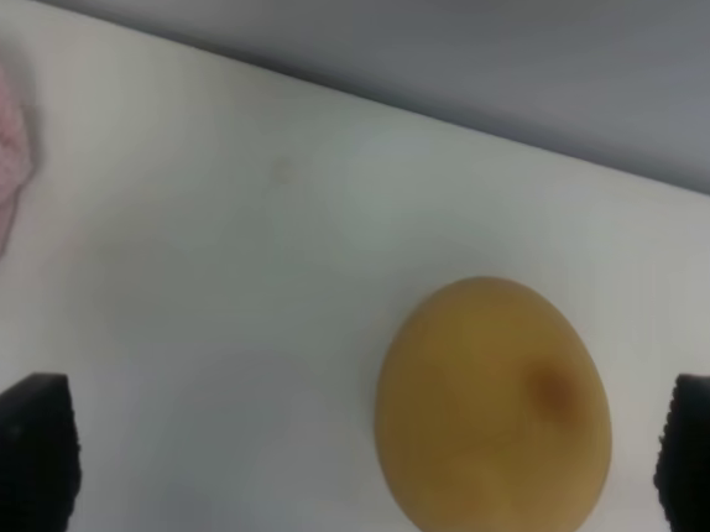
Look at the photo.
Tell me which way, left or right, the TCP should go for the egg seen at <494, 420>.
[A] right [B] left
[A]

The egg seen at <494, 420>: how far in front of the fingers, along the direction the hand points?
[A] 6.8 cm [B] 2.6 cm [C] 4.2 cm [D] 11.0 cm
[C]

